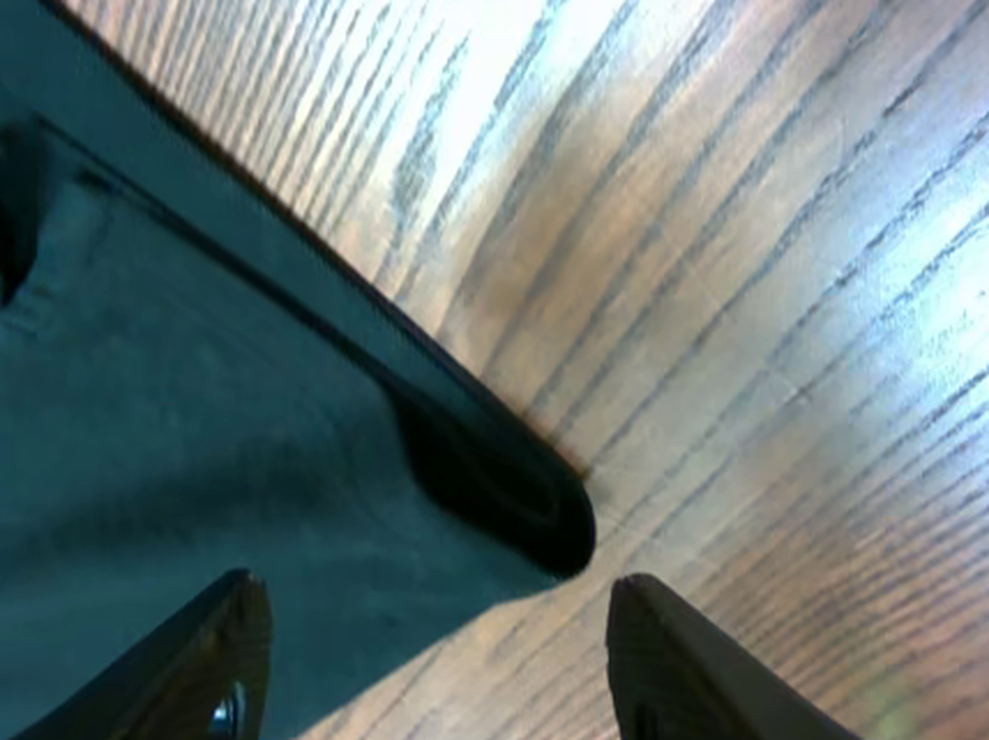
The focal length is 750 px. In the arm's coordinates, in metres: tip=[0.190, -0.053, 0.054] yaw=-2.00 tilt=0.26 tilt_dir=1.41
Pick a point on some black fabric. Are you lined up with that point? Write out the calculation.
Black fabric: at (116, 409)
Going straight down, the gripper lands at: (517, 365)
Gap right in the picture ≈ -0.099 m
Gap up in the picture ≈ -0.028 m
Picture right, in the arm's axes = (cos(yaw), sin(yaw)) = (cos(-2.00), sin(-2.00)) = (-0.416, -0.909)
Picture up, in the arm's axes = (-sin(yaw), cos(yaw)) = (0.909, -0.416)
Move = gap right * picture right + gap up * picture up = -0.099 * (-0.416, -0.909) + (-0.028) * (0.909, -0.416) = (0.016, 0.102) m
Target = tip + move = (0.190, -0.053) + (0.016, 0.102) = (0.206, 0.049) m
Length of the move = sqrt(0.016^2 + 0.102^2) = 0.103 m
Lined up (within 0.02 m)? 0.103 >= 0.02, so no
